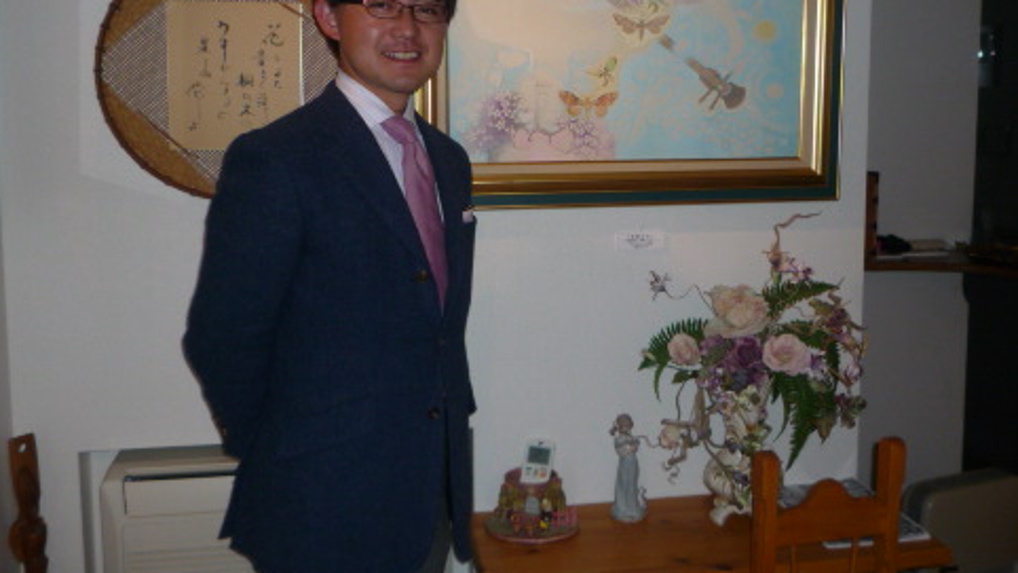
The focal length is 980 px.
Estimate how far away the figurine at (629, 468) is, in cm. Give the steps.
Edges: (627, 413), (629, 523)
Physical size ≈ 22.1 cm
Size in the image = √((629 - 627)² + (523 - 413)²) = 110 px
Depth = focal length × physical size / size in the image = 980 × 22.1 / 110 = 196.9 cm
